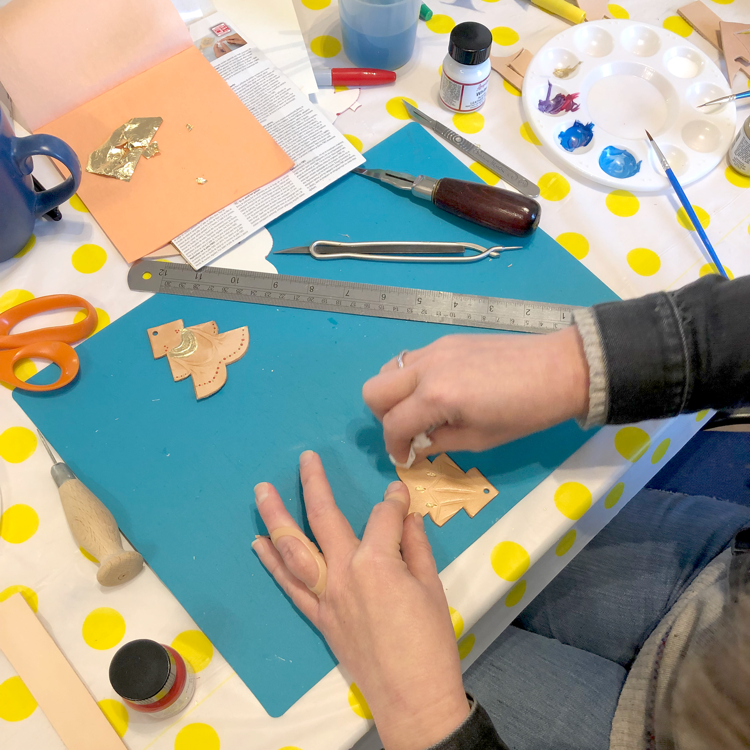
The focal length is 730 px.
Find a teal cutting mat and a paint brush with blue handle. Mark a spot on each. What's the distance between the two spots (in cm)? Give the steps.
Teal cutting mat: pixel (288, 416), depth: about 48.2 cm
Paint brush with blue handle: pixel (688, 207), depth: about 52.8 cm
Gap across the image: about 32.1 cm
Depth gap = 52.8 - 48.2 = 4.6 cm
Total distance = sqrt(gap across the image^2 + depth gap^2) = sqrt(32.1^2 + 4.6^2) = 32.4 cm
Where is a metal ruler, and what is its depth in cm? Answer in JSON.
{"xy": [348, 298], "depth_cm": 50.9}
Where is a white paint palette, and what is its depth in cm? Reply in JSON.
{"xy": [632, 101], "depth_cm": 56.4}
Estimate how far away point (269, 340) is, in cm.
50.1
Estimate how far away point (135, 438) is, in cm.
47.7
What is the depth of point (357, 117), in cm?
56.9
